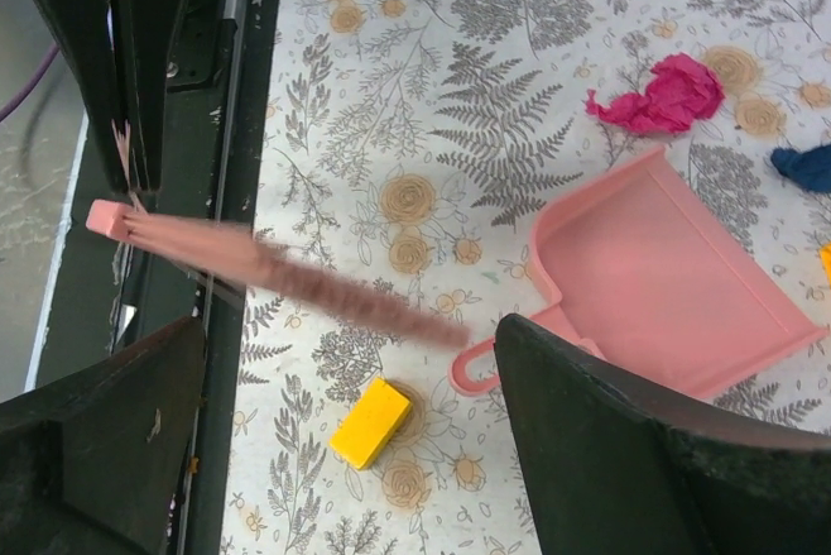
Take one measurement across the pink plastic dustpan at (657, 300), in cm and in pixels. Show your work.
Real span ~ 14.2 cm
Edge pixels: (564, 196), (732, 384)
Apparent span = sqrt((732 - 564)**2 + (384 - 196)**2) = 252 px
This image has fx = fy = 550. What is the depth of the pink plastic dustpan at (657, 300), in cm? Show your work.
Distance from the camera = focal length * real span / apparent span = 550 * 14.2 / 252 = 31.0 cm
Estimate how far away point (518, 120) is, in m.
0.394
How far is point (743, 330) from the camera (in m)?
0.319
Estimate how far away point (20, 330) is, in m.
0.412
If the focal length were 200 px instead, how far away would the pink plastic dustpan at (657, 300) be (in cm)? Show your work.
Distance from the camera = focal length * real span / apparent span = 200 * 14.2 / 252 = 11.3 cm
